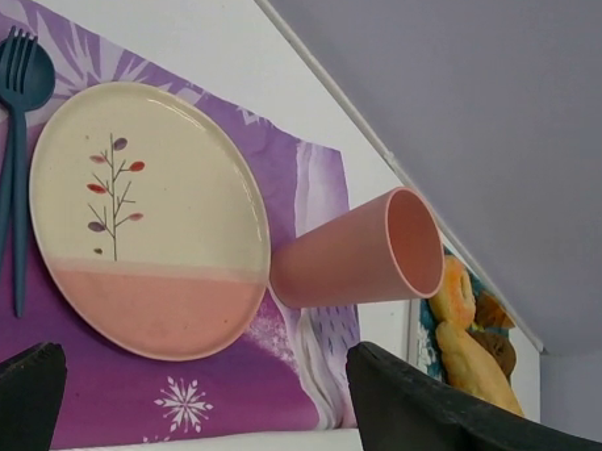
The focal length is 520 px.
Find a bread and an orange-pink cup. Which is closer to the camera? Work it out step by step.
Bread: at (454, 305), depth ≈ 62.8 cm
Orange-pink cup: at (377, 253), depth ≈ 36.5 cm
Compare the depths: 36.5 < 62.8
Closer: orange-pink cup
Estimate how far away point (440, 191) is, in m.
0.715
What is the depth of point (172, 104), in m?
0.403
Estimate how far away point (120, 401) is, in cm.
32.9
